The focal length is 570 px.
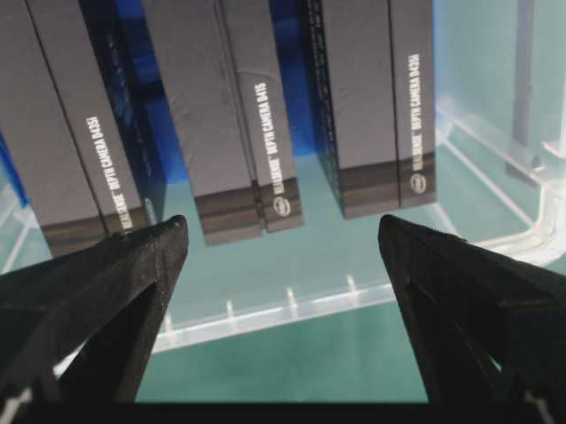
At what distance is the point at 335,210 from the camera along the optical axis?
33.8 cm

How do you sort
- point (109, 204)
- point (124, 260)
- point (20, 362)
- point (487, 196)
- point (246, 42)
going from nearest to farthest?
point (20, 362), point (124, 260), point (246, 42), point (109, 204), point (487, 196)

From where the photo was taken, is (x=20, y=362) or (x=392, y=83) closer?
(x=20, y=362)

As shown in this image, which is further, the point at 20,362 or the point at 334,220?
the point at 334,220

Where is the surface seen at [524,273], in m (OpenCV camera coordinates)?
(0.046, 0.012, 0.108)

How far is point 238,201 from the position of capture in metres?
0.297

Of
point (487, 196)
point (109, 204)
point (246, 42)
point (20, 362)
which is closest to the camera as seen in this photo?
point (20, 362)

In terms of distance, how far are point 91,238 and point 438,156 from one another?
0.222m

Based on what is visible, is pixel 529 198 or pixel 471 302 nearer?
pixel 471 302

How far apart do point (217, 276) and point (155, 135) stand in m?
0.113

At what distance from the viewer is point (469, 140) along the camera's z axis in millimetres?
353

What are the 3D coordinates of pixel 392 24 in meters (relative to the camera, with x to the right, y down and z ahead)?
(0.051, -0.087, 0.264)

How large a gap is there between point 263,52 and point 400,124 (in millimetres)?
79

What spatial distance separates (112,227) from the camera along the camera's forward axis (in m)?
0.294

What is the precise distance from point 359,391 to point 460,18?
350 mm

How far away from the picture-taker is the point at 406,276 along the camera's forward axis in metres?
0.139

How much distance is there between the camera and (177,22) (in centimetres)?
24.9

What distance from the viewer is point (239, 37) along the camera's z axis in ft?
0.841

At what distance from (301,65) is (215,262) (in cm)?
13.6

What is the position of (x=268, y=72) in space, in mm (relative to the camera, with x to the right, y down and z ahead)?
(-7, -66, 266)

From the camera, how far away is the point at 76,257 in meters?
0.122

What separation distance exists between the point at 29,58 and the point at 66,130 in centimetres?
3.6

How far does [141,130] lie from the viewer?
32.8cm
